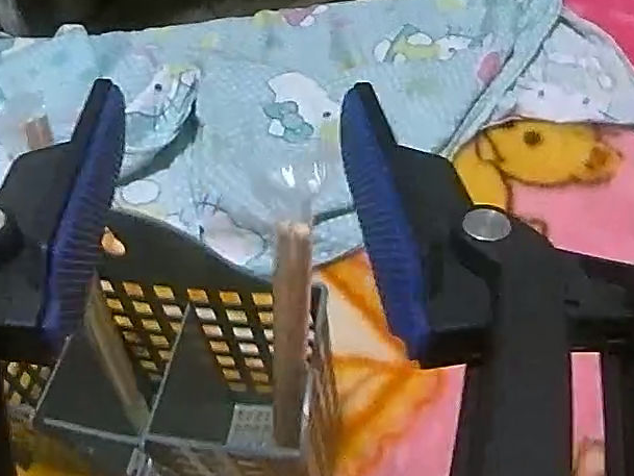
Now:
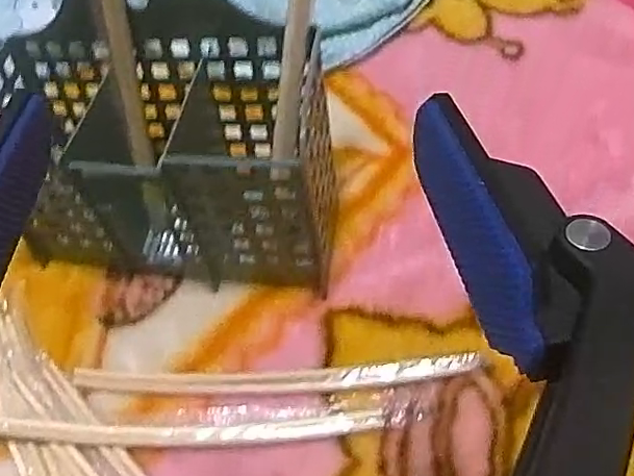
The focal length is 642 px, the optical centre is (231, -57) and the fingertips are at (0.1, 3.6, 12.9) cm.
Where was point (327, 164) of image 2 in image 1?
[328, 377]
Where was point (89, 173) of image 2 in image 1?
[64, 428]
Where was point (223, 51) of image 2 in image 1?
[213, 300]
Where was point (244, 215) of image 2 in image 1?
[236, 473]
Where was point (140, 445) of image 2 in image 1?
out of view
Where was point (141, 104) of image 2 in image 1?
[120, 334]
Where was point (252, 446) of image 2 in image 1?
out of view
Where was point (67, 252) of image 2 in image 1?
[48, 458]
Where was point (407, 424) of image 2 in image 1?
out of view
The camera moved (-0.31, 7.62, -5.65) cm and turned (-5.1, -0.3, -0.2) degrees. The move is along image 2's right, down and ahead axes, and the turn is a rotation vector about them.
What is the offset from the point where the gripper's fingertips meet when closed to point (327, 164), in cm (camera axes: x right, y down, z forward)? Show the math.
In image 1: (328, 377)
Lens distortion: too large to triangulate
Depth: about 30.9 cm
Right of the camera: about 4.9 cm
Down from the camera: about 11.2 cm
Offset = (right, down, depth) - fingertips = (4.9, 11.2, 30.9) - (0.1, 3.6, 12.9) = (4.8, 7.6, 18.0) cm
Between the fingers? no
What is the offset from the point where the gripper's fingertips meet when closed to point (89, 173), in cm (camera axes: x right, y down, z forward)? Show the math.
In image 1: (64, 428)
Lens distortion: too large to triangulate
Depth: about 27.4 cm
Right of the camera: about -6.5 cm
Down from the camera: about 10.5 cm
Offset = (right, down, depth) - fingertips = (-6.5, 10.5, 27.4) - (0.1, 3.6, 12.9) = (-6.6, 6.9, 14.5) cm
Between the fingers? no
